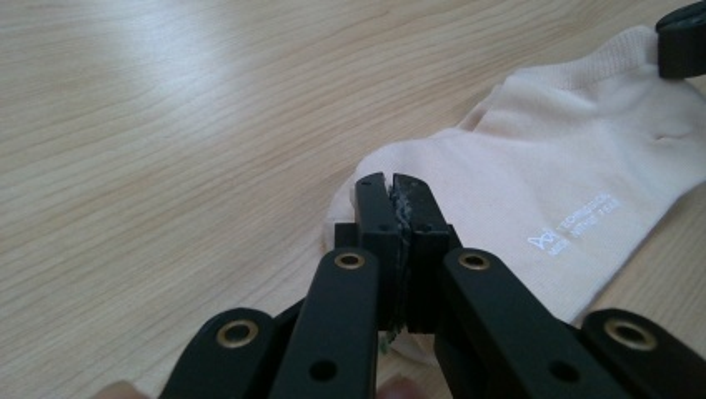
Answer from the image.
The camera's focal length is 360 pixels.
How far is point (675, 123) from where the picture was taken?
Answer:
167 millimeters
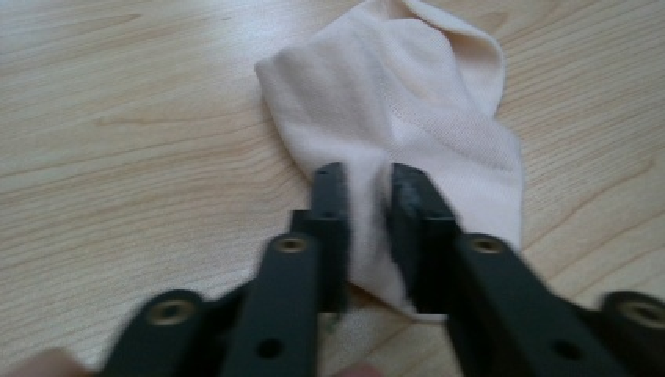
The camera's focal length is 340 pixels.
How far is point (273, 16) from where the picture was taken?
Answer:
159 millimeters
